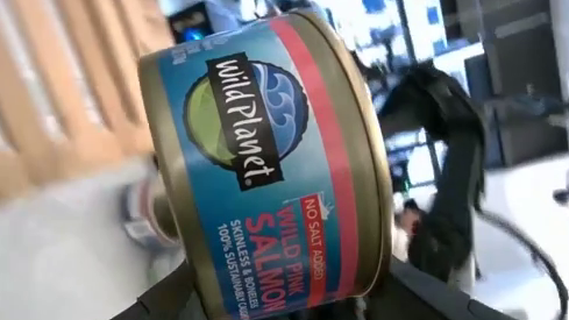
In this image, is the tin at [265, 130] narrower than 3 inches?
Yes.

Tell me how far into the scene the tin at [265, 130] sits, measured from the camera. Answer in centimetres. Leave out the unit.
7

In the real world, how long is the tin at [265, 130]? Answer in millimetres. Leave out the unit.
65

